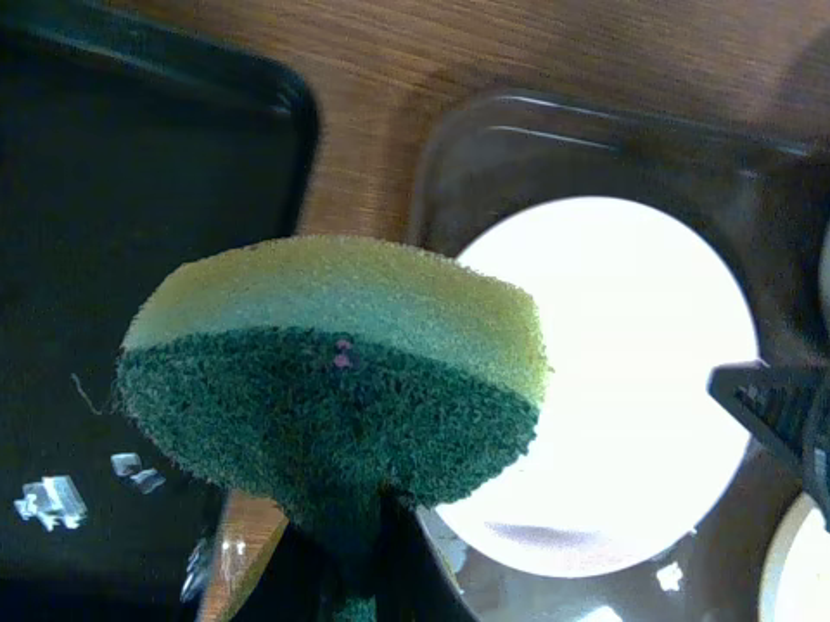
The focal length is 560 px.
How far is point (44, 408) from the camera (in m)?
0.255
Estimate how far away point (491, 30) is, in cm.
27.7
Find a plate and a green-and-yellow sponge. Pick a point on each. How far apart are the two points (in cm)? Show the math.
Plate: pixel (619, 481), depth ≈ 30.1 cm
Green-and-yellow sponge: pixel (331, 365), depth ≈ 6.5 cm
Offset in the image plane ≈ 16.6 cm
Depth offset = 30.1 - 6.5 = 23.6 cm
Total distance = √(offset in the image plane² + depth offset²) = √(16.6² + 23.6²) = 28.9 cm
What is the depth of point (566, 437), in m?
0.294
